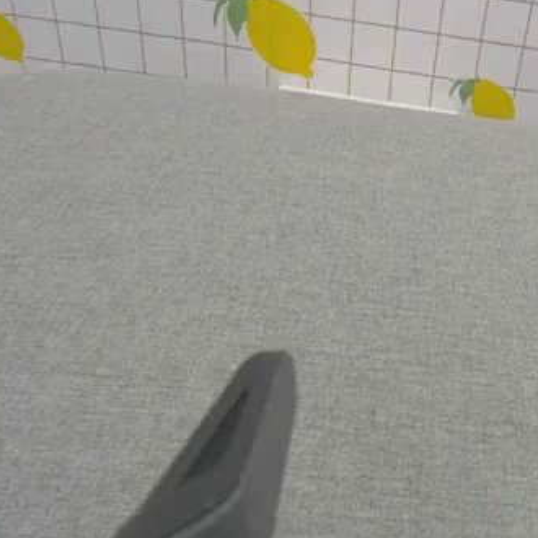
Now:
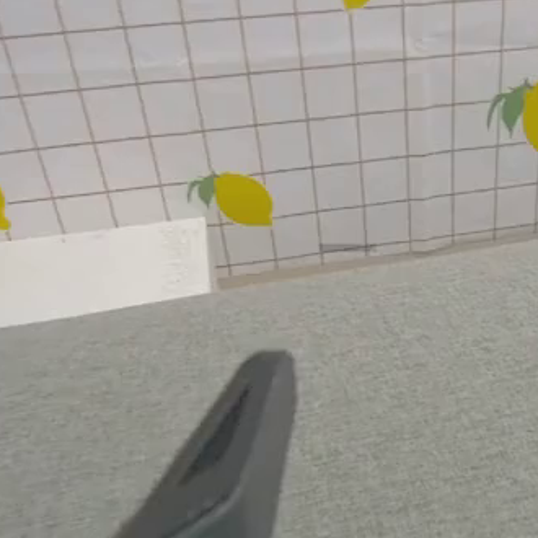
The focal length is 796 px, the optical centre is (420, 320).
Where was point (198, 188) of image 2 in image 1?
[460, 86]
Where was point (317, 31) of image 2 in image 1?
out of view
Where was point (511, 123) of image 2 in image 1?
out of view
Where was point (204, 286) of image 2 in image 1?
hidden
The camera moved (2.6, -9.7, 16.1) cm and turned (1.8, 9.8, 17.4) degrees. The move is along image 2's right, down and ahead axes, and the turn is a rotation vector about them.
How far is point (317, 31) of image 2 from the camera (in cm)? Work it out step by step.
In image 1: out of view, so can't triangulate
Depth ≈ 72.1 cm
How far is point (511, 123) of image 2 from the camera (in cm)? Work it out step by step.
In image 1: out of view, so can't triangulate
Depth ≈ 82.4 cm
